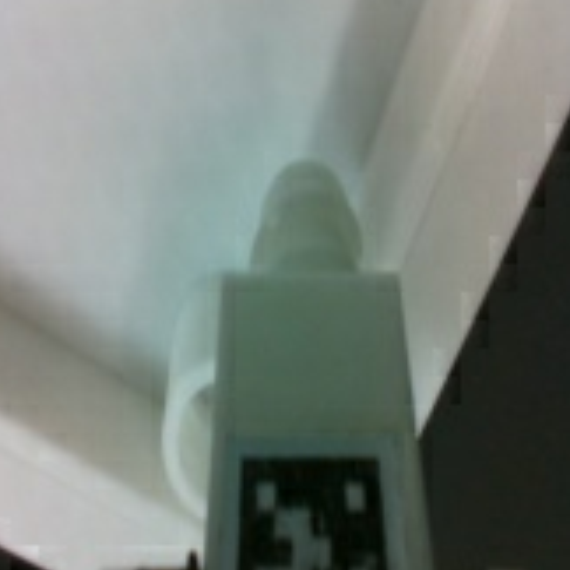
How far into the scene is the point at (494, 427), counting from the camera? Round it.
7 inches
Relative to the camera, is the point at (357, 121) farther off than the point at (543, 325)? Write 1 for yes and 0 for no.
0
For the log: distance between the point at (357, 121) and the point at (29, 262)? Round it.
4 inches
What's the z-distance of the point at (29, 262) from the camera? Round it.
6 inches
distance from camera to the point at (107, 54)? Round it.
6 inches
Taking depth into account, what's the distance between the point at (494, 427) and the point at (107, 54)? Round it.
5 inches
